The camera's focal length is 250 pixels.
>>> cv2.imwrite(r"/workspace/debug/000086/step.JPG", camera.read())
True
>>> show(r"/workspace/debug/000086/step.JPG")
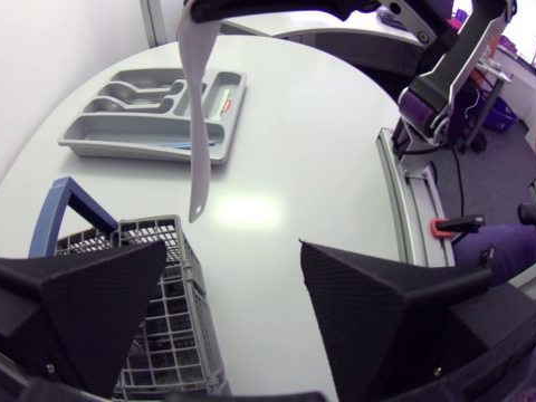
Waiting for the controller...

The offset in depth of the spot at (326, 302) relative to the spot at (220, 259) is -24.9 centimetres.
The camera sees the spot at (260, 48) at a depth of 69.5 centimetres.
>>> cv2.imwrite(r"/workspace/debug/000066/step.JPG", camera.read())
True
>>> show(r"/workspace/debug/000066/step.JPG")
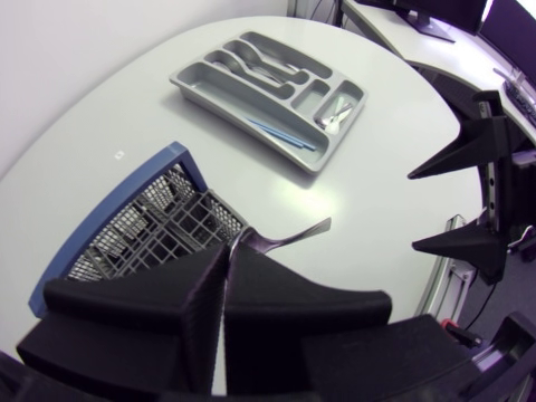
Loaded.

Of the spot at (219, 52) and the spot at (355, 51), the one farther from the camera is the spot at (355, 51).
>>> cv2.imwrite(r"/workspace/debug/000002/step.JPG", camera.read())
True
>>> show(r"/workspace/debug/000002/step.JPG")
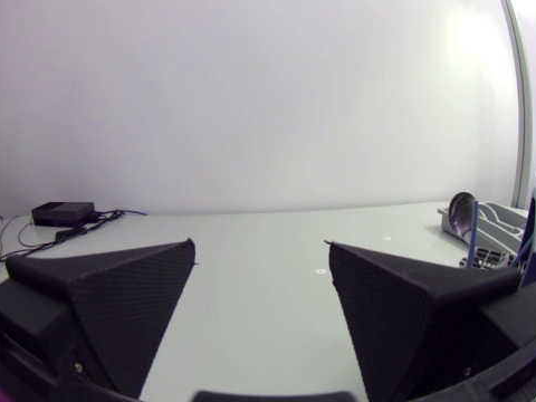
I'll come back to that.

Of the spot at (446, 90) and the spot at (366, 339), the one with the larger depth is the spot at (446, 90).
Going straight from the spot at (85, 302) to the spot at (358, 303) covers 7.8 centimetres.
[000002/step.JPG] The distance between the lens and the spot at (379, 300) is 6.2 centimetres.
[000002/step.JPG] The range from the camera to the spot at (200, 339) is 28.9 centimetres.
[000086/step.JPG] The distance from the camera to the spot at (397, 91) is 180.7 centimetres.
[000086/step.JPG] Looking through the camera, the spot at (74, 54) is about 55.6 centimetres away.
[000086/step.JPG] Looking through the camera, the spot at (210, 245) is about 33.8 centimetres away.
